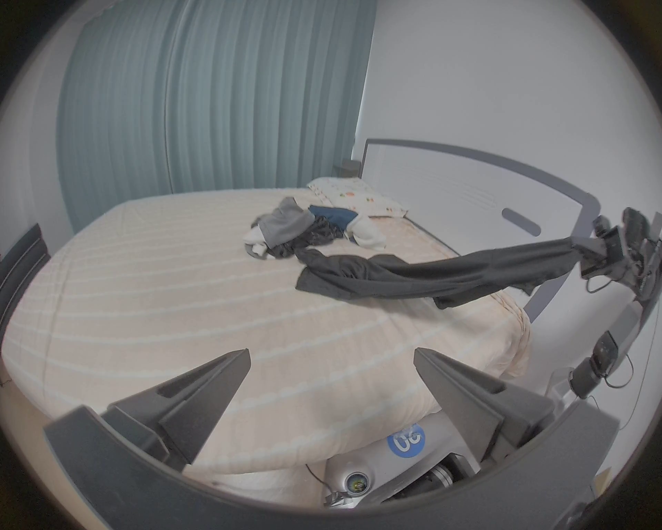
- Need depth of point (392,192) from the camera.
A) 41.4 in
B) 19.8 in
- A
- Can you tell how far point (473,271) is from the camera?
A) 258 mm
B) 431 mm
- A
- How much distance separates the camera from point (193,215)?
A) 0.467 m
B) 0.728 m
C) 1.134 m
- B
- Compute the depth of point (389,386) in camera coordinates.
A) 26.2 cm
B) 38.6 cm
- A
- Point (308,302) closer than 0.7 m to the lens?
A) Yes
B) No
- A
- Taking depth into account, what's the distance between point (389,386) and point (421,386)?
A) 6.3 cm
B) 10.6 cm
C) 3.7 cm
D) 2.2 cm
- A
